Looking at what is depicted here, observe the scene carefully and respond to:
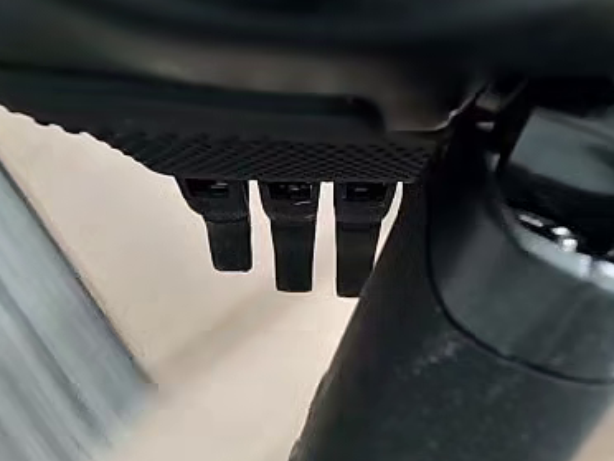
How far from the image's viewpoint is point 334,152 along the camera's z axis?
0.078 m

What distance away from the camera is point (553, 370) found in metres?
0.056

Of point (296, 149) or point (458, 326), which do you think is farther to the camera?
point (296, 149)

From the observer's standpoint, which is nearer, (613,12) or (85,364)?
(613,12)

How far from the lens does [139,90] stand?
0.059 metres

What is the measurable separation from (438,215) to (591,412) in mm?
31

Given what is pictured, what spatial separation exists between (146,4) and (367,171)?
4.5 cm

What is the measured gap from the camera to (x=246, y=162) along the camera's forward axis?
0.290 ft

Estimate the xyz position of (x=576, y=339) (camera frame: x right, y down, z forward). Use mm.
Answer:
(31, 12, 54)

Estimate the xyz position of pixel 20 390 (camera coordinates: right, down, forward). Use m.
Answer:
(-0.350, 0.198, 0.626)

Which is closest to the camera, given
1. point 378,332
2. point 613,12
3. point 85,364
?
point 613,12

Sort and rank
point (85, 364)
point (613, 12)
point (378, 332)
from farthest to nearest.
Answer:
point (85, 364) → point (378, 332) → point (613, 12)

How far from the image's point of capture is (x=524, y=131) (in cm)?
5.4

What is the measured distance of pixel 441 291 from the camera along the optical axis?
5.8 cm

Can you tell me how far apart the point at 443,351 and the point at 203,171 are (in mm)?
55

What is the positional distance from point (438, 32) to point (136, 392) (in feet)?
2.477

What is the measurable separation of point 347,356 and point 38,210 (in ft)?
2.653

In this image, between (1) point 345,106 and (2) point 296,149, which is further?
(2) point 296,149

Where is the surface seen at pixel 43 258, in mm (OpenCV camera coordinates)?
(-374, 42, 742)

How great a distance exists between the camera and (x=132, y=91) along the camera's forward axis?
0.194 feet

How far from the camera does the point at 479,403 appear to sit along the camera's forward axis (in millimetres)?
60

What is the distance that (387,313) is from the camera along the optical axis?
6.7 cm
